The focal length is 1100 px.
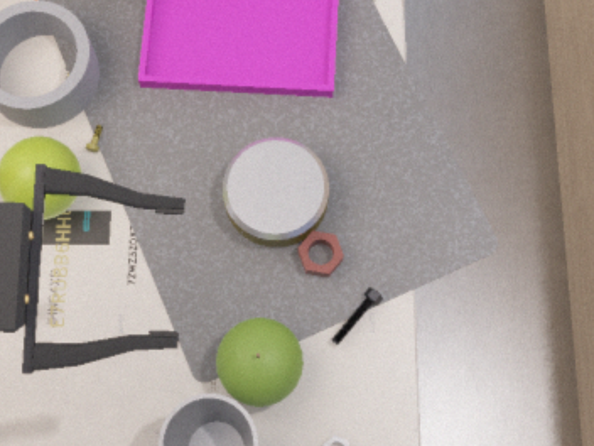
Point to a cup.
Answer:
(208, 445)

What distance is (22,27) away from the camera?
918 millimetres

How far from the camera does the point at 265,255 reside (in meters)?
0.892

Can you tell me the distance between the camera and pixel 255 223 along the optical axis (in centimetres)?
86.2

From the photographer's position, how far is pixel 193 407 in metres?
0.801

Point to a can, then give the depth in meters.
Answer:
(275, 191), 0.869 meters
